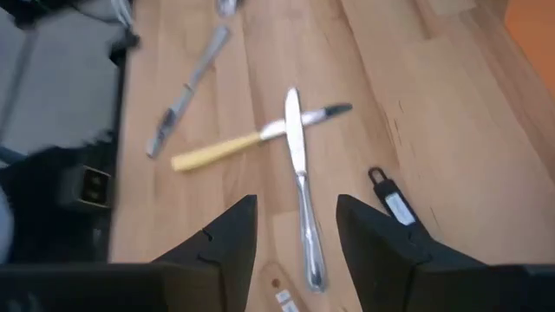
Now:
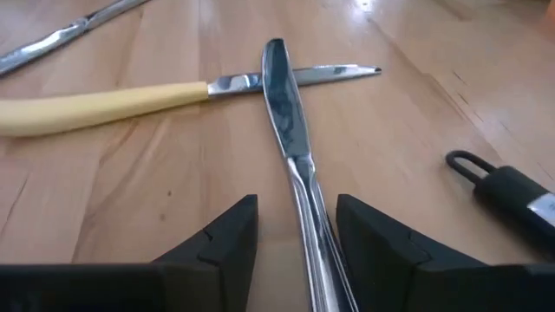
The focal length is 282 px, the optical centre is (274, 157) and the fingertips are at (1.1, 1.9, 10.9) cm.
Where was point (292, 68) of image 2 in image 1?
[301, 114]
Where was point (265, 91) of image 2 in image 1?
[287, 134]
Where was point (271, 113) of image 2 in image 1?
[290, 149]
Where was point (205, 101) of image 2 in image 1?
[260, 143]
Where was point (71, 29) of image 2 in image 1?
[185, 97]
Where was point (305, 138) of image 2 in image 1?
[304, 165]
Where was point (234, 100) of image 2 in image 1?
[274, 140]
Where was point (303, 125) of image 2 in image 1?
[305, 157]
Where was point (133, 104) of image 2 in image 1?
[228, 152]
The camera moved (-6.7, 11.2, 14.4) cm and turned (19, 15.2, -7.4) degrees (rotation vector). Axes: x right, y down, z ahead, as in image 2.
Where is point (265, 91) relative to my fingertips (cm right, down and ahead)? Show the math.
Same point in image 1: (287, 134)
Lens distortion: small
Without the rotation = (287, 134) rotated by (-19, -15.2, 7.4) degrees = (207, 227)
Parallax in y = 227 - 91 = 136 px
Pixels from centre = 227 - 157 = 70 px
Depth = (focal length × move down - pixels from centre × move ahead) / parallax = (282 × 11.2 - 70 × 14.4) / 136 = (3158.4 - 1008) / 136 = 2150.4 / 136 = 15.8 cm
Right of the camera = (x - centre x) × depth / focal length = (265 - 274) × 15.8 / 282 = -0.5 cm
Down from the camera = (y - centre y) × depth / focal length = (91 - 157) × 15.8 / 282 = -3.7 cm
From the fingertips = (right, down, depth) - fingertips = (-0.5, -3.7, 15.8) - (1.1, 1.9, 10.9) = (-1.6, -5.6, 4.9) cm
Between the fingers? no
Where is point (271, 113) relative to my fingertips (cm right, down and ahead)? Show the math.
Same point in image 1: (290, 149)
Lens distortion: small
Without the rotation = (290, 149) rotated by (-19, -15.2, 7.4) degrees = (207, 244)
Parallax in y = 244 - 113 = 131 px
Pixels from centre = 244 - 157 = 87 px
Depth = (focal length × move down - pixels from centre × move ahead) / parallax = (282 × 11.2 - 87 × 14.4) / 131 = (3158.4 - 1252.8) / 131 = 1905.6 / 131 = 14.5 cm
Right of the camera = (x - centre x) × depth / focal length = (271 - 274) × 14.5 / 282 = -0.2 cm
Down from the camera = (y - centre y) × depth / focal length = (113 - 157) × 14.5 / 282 = -2.3 cm
From the fingertips = (right, down, depth) - fingertips = (-0.2, -2.3, 14.5) - (1.1, 1.9, 10.9) = (-1.3, -4.2, 3.6) cm
Between the fingers? no
